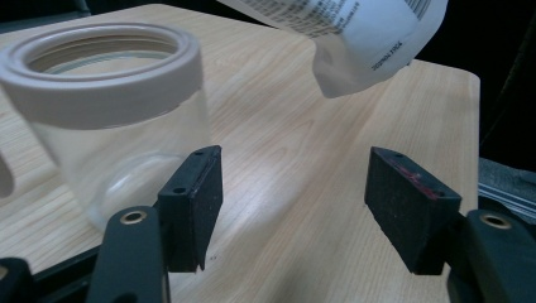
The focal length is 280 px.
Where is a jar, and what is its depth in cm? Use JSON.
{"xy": [106, 107], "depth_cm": 9.6}
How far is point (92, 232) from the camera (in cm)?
15.3
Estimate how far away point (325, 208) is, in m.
0.17
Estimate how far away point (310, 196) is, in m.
0.18
